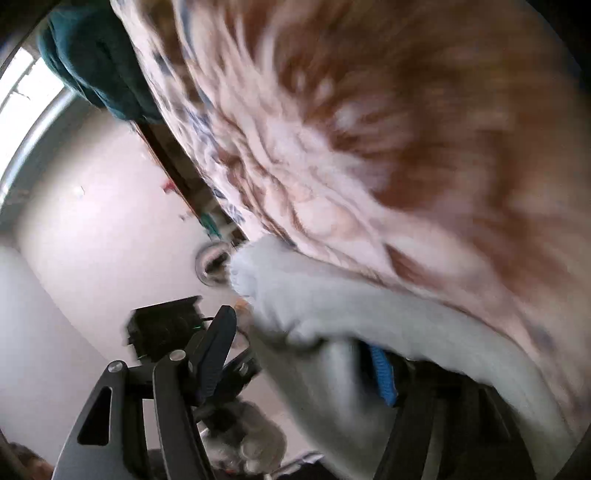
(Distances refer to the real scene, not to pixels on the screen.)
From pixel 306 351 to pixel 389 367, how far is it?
0.168 feet

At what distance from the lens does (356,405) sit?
87mm

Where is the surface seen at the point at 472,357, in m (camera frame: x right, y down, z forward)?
(0.065, 0.038, 0.055)

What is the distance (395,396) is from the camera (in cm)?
6.8

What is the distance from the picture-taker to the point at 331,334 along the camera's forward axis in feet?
0.348

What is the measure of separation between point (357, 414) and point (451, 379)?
48mm

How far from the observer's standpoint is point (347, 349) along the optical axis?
10.1 centimetres

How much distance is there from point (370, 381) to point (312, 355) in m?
0.036

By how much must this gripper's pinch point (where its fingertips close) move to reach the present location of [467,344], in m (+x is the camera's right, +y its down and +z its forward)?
(0.062, -0.003, -0.071)

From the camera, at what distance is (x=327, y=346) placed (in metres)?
0.109

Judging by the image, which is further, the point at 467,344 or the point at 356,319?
the point at 356,319

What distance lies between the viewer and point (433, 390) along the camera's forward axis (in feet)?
0.197

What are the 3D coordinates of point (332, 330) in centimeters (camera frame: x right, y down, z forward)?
(1.9, 3.9, 10.5)

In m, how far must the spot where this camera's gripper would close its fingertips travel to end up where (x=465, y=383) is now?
0.099

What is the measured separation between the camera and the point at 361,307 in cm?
9.8

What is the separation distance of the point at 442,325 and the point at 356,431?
0.066 m

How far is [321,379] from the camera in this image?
0.343 feet

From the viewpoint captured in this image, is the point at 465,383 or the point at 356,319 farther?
the point at 356,319

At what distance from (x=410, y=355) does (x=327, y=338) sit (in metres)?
0.045

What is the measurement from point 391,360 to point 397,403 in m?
0.020

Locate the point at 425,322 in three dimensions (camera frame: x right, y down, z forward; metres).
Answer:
(0.052, 0.028, 0.074)

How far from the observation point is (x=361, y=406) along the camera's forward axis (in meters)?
0.086
